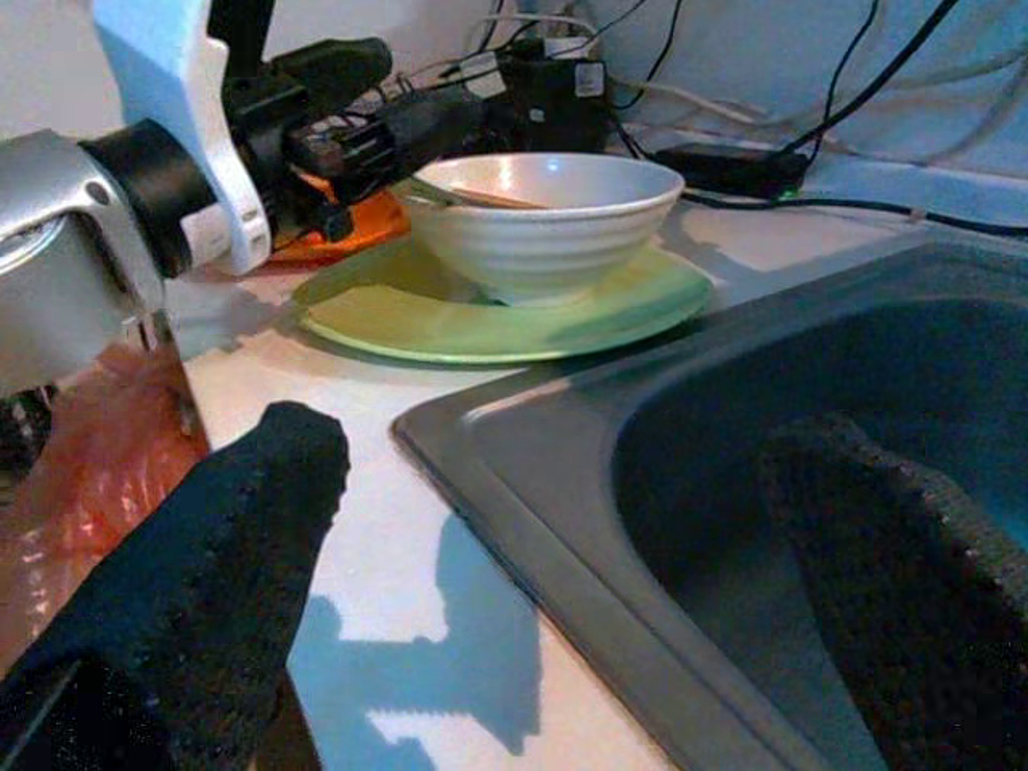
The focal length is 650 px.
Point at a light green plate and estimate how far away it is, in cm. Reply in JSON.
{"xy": [387, 301], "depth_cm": 36.5}
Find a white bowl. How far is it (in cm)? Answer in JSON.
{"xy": [530, 257], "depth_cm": 30.9}
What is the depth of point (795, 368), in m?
0.348
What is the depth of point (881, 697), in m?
0.076
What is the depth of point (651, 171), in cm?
36.4
